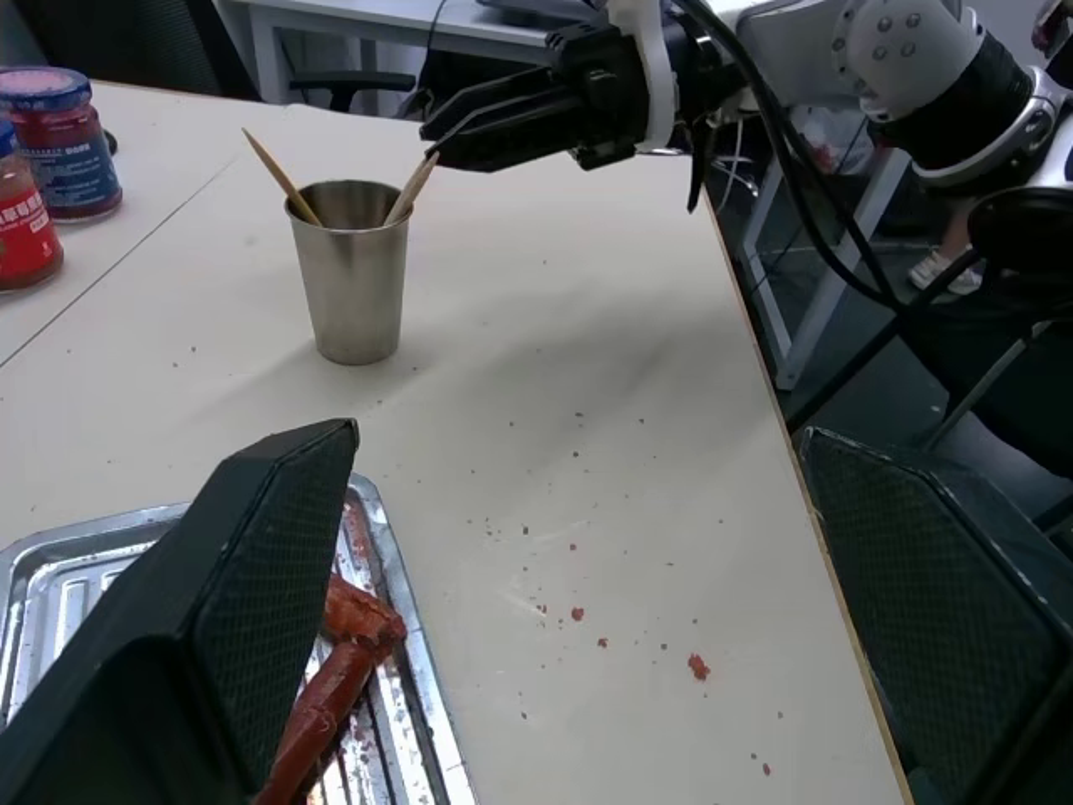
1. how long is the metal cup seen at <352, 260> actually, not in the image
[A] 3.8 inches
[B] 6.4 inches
A
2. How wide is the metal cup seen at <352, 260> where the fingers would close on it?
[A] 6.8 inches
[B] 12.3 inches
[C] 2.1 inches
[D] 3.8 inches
C
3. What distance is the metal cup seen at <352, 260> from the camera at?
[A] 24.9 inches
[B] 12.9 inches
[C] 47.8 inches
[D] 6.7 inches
B
